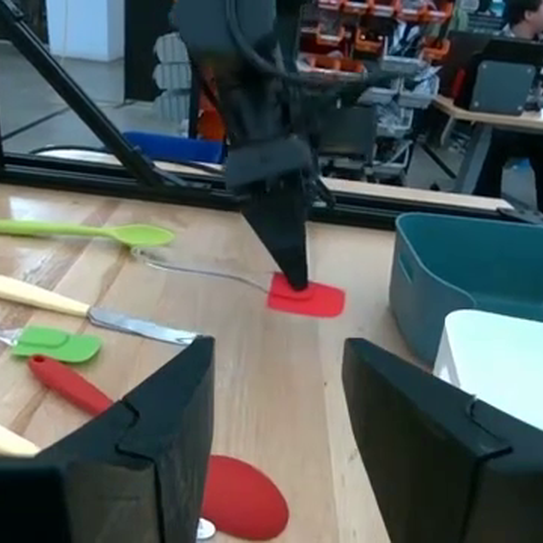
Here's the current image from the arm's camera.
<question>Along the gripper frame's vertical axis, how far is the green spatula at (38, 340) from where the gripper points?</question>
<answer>Go 0.120 metres down.</answer>
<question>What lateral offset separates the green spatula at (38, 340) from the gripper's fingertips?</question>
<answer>It's 0.154 metres left.</answer>
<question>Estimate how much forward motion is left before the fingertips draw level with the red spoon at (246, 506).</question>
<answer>0.106 metres from the fingertips.</answer>
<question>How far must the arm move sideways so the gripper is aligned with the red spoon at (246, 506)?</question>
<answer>Roughly 0.002 metres left.</answer>
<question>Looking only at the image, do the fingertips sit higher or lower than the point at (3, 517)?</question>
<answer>In the image, the fingertips appear higher than the point at (3, 517).</answer>
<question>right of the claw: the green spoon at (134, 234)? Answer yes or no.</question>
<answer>no</answer>
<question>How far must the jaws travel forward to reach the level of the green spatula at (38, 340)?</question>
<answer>0.224 metres forward.</answer>
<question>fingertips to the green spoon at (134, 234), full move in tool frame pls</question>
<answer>It's 0.111 metres left, 0.089 metres down and 0.399 metres forward in the gripper's frame.</answer>
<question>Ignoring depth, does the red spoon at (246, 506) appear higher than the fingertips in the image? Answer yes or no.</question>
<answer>No.</answer>
